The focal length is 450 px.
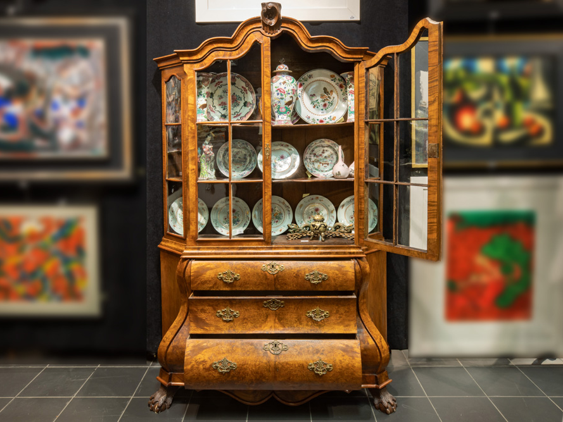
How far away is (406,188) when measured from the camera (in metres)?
2.45

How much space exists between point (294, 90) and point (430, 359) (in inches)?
80.3

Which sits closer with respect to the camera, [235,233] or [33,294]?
[235,233]

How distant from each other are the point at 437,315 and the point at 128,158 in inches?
94.6

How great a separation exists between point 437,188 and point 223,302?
1268 millimetres

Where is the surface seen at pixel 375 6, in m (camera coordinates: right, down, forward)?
(0.60, -1.30, 2.86)

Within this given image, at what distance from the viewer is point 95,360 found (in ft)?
10.2

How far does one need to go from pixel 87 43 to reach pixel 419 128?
2.21 m

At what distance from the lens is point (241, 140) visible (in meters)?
2.57

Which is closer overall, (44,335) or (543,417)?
(543,417)

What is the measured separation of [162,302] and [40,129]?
1.45 m

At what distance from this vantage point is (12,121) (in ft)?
9.92

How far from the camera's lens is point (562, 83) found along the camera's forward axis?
10.1 ft

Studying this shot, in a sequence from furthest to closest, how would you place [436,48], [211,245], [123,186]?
[123,186] → [211,245] → [436,48]

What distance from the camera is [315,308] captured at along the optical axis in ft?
8.05

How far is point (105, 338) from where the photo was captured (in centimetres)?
312

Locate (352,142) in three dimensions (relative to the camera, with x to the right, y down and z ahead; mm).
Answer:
(439, -427, 2772)

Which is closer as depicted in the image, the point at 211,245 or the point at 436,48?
the point at 436,48

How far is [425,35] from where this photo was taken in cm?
270

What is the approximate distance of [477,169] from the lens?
3087mm

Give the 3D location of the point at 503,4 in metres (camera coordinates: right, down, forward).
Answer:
(1.47, -1.37, 2.98)

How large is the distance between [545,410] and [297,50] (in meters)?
2.53

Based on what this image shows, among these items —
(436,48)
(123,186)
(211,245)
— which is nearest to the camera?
(436,48)
